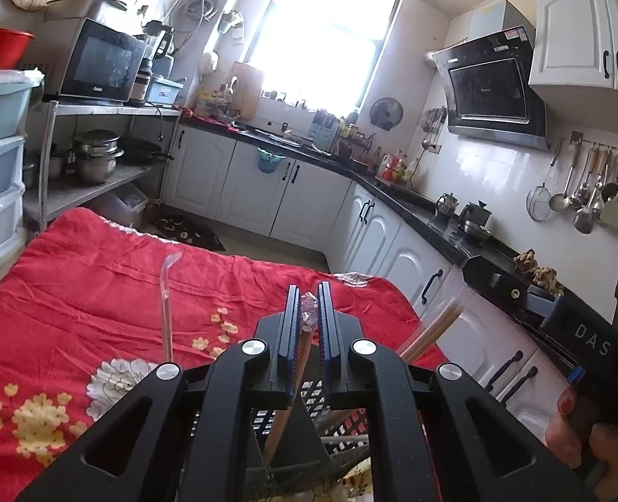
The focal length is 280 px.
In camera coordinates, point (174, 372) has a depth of 2.6 inches.
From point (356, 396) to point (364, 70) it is 103.7 inches.
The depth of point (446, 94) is 59.4 inches.
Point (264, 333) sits 3.6 inches from the camera.
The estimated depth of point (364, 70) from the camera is 81.2 inches.
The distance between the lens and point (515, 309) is 4.6 inches.
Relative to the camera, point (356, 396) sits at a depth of 2.7 inches.
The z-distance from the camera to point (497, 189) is 47.4 inches.
